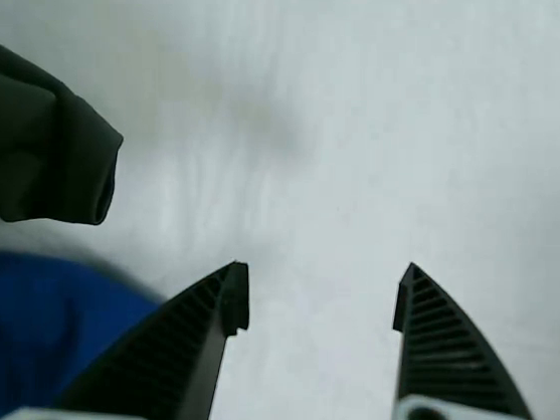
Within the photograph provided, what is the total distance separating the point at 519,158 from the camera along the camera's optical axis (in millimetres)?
162

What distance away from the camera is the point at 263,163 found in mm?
159

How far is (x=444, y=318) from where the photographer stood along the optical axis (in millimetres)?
102

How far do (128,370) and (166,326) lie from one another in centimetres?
1.5

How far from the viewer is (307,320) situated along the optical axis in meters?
0.179

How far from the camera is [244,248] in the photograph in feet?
0.555

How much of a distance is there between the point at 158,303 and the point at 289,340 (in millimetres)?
54

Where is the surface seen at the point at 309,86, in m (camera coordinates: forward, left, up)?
(0.152, -0.010, 0.041)

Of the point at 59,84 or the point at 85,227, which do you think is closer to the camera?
the point at 59,84

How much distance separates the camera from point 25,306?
146mm

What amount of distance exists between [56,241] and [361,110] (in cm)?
11.9

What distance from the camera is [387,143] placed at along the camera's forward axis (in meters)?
0.159

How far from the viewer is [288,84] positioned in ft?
0.498

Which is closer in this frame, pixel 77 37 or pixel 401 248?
pixel 77 37

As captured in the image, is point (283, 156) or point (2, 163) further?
point (283, 156)

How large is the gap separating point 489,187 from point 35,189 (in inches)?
6.06

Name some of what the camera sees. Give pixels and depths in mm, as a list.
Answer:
- blue shirt [18,324]: 145 mm
- black cloth [24,148]: 135 mm

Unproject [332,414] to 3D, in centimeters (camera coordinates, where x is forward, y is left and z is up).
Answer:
(19.3, -2.2, -8.7)
